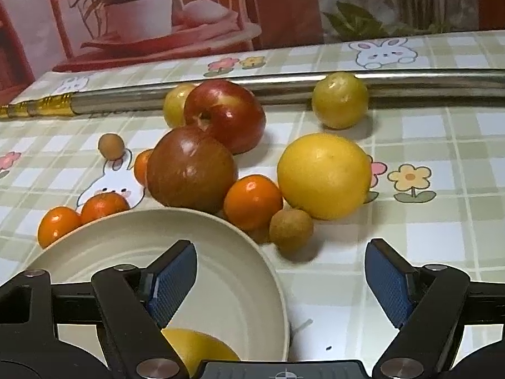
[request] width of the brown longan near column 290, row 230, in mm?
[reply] Roughly 29mm
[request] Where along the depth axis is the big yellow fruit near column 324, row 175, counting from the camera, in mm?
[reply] Roughly 258mm
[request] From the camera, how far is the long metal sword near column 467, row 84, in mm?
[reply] Roughly 356mm
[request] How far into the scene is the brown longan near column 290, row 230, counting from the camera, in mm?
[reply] Roughly 255mm
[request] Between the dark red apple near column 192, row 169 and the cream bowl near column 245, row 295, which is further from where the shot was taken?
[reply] The dark red apple
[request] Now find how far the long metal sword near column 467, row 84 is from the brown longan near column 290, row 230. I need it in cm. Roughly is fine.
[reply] Roughly 22cm
